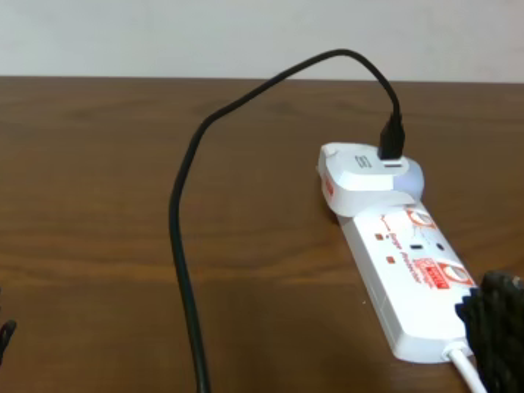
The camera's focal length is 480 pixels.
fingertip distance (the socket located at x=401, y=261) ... 0.25 meters
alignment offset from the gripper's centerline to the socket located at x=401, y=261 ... 0.12 meters right and 0.12 meters down
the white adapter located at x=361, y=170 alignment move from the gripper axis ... 0.10 meters right and 0.08 meters down
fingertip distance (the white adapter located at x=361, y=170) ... 0.27 meters
